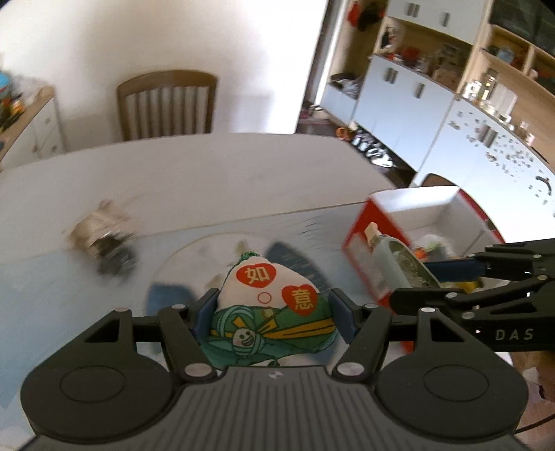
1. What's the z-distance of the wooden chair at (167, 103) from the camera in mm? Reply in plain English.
That's 1002 mm.
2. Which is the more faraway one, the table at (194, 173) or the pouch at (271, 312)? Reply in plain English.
The table is further.
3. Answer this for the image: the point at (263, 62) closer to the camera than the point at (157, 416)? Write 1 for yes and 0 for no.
0
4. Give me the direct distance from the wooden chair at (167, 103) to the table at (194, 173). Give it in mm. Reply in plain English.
Approximately 781 mm.
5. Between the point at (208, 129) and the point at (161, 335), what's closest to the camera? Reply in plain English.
It's the point at (161, 335).
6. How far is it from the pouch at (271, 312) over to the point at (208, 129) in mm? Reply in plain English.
Roughly 1204 mm.
